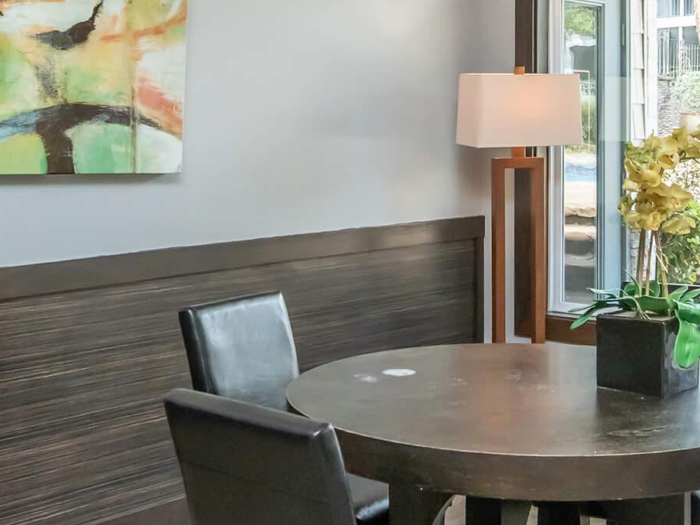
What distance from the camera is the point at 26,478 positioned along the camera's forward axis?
11.1 ft

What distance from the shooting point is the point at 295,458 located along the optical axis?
1739mm

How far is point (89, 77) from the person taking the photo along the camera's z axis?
11.2 ft

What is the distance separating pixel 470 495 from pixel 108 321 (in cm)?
175

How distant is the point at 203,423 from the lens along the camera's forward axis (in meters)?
1.85

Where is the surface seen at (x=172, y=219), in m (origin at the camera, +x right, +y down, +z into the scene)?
(-0.55, -0.13, 3.73)

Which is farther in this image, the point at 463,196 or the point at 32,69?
the point at 463,196

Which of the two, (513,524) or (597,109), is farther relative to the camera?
(597,109)

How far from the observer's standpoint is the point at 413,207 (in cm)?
464

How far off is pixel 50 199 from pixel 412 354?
118 cm

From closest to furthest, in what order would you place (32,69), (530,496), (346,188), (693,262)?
(530,496) → (693,262) → (32,69) → (346,188)

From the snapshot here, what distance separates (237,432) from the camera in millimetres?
1800

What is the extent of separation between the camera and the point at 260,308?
9.94ft

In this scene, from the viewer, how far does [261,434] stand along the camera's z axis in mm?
1767

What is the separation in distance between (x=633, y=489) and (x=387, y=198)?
2593 millimetres

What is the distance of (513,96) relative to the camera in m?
4.10

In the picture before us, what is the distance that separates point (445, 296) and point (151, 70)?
5.62 ft

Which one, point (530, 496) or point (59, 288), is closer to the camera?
point (530, 496)

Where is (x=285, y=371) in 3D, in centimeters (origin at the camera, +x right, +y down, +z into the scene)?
(-16, 27, 303)

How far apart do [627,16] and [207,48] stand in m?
1.84

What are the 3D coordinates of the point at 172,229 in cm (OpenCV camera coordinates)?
(-55, -10, 374)

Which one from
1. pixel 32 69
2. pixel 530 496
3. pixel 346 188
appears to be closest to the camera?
pixel 530 496

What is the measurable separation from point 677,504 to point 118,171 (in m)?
1.92
